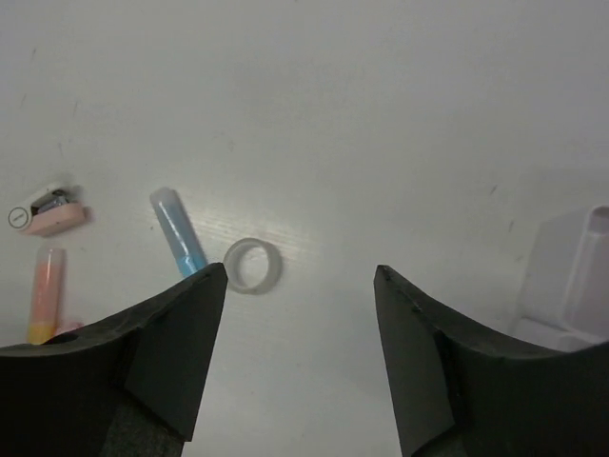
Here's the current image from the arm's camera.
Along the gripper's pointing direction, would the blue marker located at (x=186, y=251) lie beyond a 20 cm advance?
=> No.
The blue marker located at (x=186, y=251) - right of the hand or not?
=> No.
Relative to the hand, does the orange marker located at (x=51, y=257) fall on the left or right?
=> left
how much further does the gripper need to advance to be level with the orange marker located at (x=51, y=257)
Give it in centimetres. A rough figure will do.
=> 13
